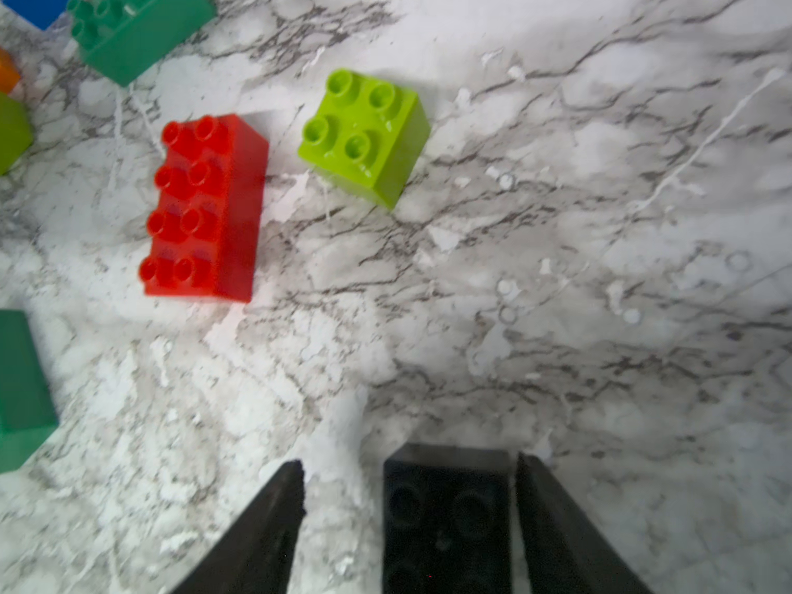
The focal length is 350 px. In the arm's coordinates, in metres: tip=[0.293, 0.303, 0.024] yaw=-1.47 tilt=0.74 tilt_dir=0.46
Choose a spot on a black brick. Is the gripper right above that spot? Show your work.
Black brick: pixel (448, 519)
Spot straight below the gripper: (409, 485)
Offset right in the picture: about 0.013 m
Offset up in the picture: about -0.004 m
Picture right, in the arm's axes = (cos(yaw), sin(yaw)) = (cos(-1.47), sin(-1.47)) = (0.101, -0.995)
Picture up, in the arm's axes = (-sin(yaw), cos(yaw)) = (0.995, 0.101)
Move = offset right * picture right + offset up * picture up = 0.013 * (0.101, -0.995) + (-0.004) * (0.995, 0.101) = (-0.003, -0.013) m
Goal = tip + move = (0.293, 0.303) + (-0.003, -0.013) = (0.290, 0.290) m
Length of the move = sqrt((-0.003)^2 + (-0.013)^2) = 0.013 m
Lined up (within 0.02 m)? 0.013 < 0.02, so yes
